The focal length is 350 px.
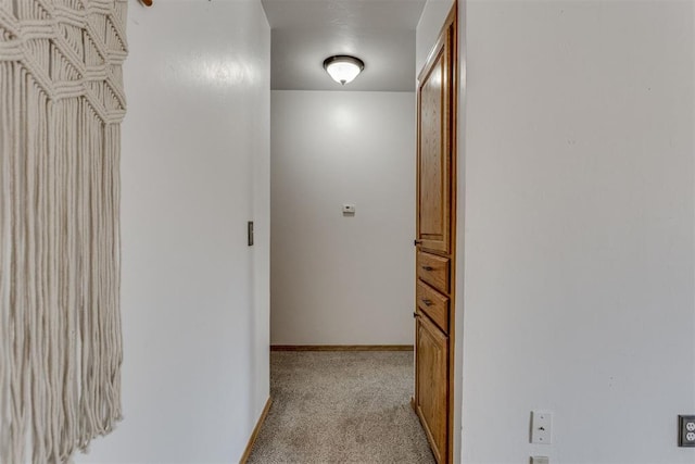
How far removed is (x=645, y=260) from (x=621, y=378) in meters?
0.45

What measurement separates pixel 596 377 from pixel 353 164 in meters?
2.37

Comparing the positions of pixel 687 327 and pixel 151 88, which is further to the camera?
pixel 687 327

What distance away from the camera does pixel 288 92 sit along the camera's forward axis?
3135 millimetres

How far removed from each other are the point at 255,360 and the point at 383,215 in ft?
5.84

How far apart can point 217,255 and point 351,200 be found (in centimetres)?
197

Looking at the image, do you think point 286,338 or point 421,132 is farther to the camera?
point 286,338

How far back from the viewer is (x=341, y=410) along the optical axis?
6.82ft

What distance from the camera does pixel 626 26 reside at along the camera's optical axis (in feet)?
4.10

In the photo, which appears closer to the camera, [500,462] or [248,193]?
[500,462]

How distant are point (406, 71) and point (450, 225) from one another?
178 centimetres

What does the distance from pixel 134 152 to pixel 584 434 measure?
1.72 meters

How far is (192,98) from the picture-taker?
1.08 meters

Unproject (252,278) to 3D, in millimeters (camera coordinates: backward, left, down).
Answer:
(-1770, 486, 239)

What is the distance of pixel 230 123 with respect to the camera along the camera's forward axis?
1.43m

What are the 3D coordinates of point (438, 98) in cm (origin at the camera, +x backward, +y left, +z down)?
(-157, -41, -60)

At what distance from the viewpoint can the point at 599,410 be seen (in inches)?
50.3

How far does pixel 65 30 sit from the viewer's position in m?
0.56

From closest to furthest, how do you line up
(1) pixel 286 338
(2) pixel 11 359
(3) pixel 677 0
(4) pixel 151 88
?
(2) pixel 11 359, (4) pixel 151 88, (3) pixel 677 0, (1) pixel 286 338

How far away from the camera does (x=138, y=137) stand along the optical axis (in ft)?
2.60

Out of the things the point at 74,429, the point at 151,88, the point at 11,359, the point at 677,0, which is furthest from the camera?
the point at 677,0

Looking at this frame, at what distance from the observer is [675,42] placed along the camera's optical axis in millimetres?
1252

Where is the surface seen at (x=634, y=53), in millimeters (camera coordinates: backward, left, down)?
(-1253, -1040, -645)
